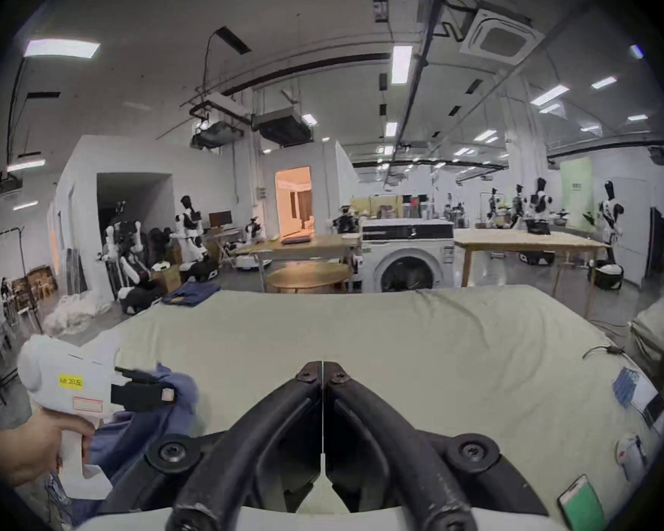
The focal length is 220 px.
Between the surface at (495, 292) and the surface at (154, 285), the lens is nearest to the surface at (495, 292).
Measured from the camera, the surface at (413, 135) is 716 centimeters away.
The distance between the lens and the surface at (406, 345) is 55 centimeters.
